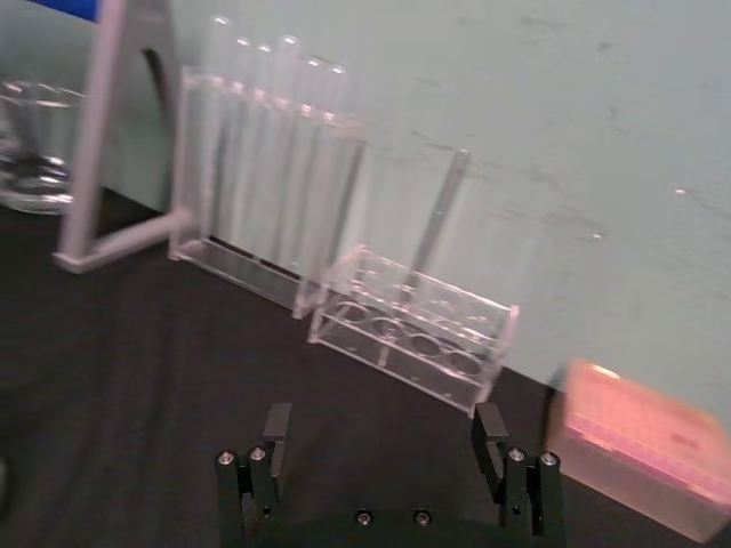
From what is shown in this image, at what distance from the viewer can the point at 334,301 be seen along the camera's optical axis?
43.8 centimetres

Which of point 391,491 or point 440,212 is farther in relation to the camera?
point 440,212

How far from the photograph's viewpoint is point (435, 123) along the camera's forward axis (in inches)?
15.11

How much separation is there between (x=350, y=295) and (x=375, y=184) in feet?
0.365

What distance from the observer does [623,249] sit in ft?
1.182

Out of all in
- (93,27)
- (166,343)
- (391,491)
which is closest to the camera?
(391,491)

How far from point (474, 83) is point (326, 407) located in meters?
0.280

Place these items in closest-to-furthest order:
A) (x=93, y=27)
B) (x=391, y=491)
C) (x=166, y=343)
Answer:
(x=391, y=491), (x=166, y=343), (x=93, y=27)

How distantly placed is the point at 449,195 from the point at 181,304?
0.257 meters

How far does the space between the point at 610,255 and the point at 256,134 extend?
33.5 cm

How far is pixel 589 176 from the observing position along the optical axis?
0.352 meters

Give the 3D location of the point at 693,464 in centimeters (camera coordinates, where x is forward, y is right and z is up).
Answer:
(30.0, 22.3, -12.8)

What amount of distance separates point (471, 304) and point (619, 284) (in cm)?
12.3

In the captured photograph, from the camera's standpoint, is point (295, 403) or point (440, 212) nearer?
point (295, 403)

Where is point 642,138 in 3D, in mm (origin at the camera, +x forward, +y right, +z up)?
(329, 207, 100)

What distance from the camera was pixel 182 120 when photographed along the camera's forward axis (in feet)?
1.300

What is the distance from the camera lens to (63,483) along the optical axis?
9.37 inches

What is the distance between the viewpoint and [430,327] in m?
0.430

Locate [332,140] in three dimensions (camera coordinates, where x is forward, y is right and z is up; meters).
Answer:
(0.378, -0.025, 0.112)

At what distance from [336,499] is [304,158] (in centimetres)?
29.5

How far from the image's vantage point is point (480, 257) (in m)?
0.410

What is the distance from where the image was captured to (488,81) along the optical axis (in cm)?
35.6

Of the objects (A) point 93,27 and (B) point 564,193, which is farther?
(A) point 93,27
